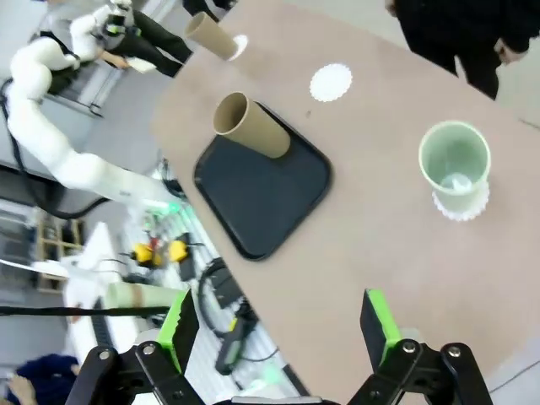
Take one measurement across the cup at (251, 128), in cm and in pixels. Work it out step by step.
Real size ~ 7.5 cm
Opposite edges: (244, 145), (261, 108)
Size in pixels = sqrt((261 - 244)**2 + (145 - 108)**2) = 41 px
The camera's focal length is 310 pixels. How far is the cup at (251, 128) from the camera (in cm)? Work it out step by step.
Distance from the camera = focal length * real size / size in pixels = 310 * 7.5 / 41 = 56.7 cm
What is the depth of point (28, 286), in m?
2.557
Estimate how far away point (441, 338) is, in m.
0.396
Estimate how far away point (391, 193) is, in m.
0.493
